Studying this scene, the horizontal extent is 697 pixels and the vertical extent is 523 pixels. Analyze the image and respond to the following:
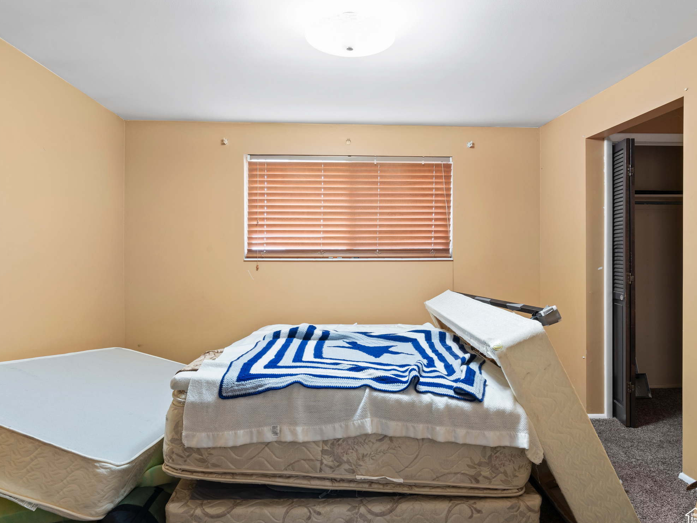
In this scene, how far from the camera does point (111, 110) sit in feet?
9.89

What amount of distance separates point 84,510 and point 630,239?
3.43m

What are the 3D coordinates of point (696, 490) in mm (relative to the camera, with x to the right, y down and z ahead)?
(1800, 1181, 2019)

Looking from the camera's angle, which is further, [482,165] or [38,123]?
[482,165]

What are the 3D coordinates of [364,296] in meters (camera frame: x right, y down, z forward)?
(0.14, 0.29, 3.34)

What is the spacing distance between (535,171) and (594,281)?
3.56 feet

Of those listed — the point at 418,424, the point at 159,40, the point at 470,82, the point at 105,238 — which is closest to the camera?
the point at 418,424

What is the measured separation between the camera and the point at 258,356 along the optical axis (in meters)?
1.98

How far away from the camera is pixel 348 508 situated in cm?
157

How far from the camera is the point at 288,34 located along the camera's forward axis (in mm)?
1943

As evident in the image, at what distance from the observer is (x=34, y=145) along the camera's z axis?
2.29 metres

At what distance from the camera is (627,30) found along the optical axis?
75.6 inches

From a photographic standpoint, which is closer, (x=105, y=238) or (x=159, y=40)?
(x=159, y=40)

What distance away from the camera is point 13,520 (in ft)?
4.93

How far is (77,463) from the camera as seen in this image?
4.85 ft

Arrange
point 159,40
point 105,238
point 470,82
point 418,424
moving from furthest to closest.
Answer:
point 105,238, point 470,82, point 159,40, point 418,424

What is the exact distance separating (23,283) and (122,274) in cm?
98

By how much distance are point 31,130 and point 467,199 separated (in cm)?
306

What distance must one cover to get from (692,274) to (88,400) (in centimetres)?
318

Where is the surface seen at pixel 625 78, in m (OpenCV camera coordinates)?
(1.74, -1.15, 2.45)

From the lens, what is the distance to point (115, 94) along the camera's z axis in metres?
2.69

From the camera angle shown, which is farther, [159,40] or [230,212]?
[230,212]

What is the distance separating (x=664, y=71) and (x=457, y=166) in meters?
1.47
